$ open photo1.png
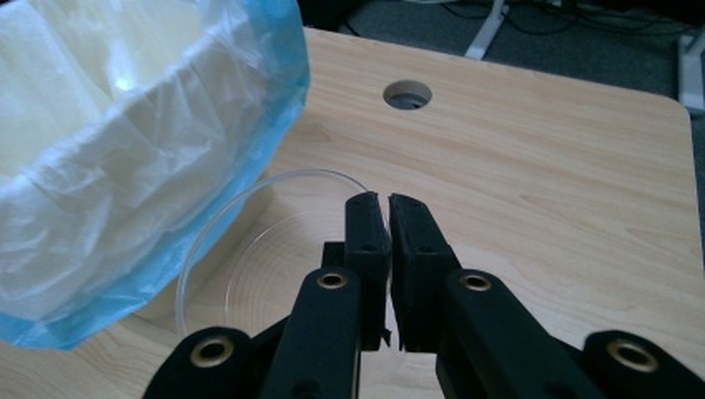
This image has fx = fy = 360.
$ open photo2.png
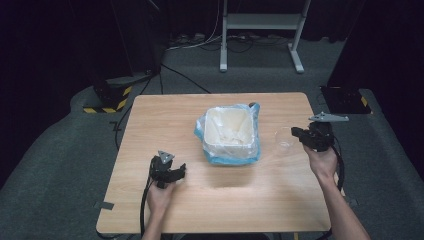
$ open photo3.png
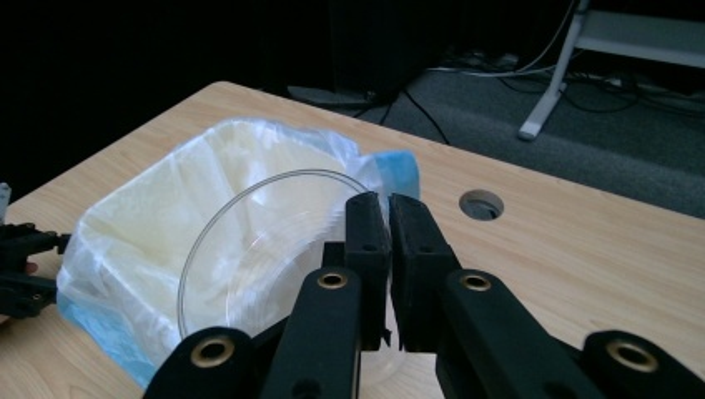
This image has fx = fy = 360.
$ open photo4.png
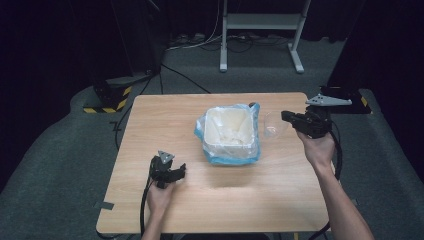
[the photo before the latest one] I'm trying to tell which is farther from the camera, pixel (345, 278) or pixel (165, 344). Pixel (165, 344).
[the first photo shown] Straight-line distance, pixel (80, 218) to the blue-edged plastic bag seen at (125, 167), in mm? 27 millimeters.
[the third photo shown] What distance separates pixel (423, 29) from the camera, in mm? 1715 millimeters.
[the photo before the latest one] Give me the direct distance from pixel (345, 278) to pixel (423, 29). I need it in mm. 1871 millimeters.
